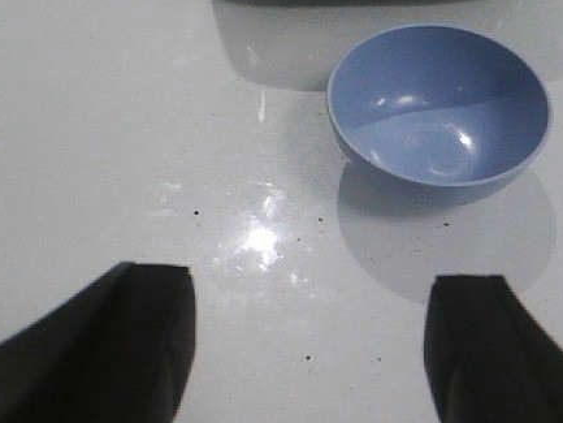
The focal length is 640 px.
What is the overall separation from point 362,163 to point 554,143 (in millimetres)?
155

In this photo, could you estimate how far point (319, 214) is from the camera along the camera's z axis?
15.83 inches

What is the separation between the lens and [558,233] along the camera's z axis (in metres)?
0.39

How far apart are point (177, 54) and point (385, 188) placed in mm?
215

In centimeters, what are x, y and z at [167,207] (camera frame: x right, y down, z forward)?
(-7.2, -0.3, 41.0)

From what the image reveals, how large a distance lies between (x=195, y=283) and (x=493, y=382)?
11.94 inches

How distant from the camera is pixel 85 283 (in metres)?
0.38

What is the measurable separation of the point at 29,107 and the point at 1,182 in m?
0.07

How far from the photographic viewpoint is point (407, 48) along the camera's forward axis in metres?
0.42

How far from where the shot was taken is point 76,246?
1.303ft

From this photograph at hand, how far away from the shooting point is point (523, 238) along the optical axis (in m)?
0.39

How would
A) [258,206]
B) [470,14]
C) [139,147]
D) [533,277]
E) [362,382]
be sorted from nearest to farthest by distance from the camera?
[362,382], [533,277], [258,206], [139,147], [470,14]

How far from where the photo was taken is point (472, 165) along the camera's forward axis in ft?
1.35

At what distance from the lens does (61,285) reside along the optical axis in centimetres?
38.3

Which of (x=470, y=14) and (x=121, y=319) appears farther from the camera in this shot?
(x=470, y=14)

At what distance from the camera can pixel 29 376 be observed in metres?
0.08

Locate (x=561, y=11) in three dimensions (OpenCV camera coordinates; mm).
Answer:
(228, -163, 502)

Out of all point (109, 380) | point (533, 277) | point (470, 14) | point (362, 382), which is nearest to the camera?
point (109, 380)

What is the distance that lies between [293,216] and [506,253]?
0.432 ft

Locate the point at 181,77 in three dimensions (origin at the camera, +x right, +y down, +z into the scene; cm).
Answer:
(-7.5, -10.0, 47.7)

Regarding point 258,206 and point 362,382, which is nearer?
point 362,382

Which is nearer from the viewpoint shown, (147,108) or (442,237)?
(442,237)

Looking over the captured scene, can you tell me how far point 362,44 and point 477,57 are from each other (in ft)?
0.26
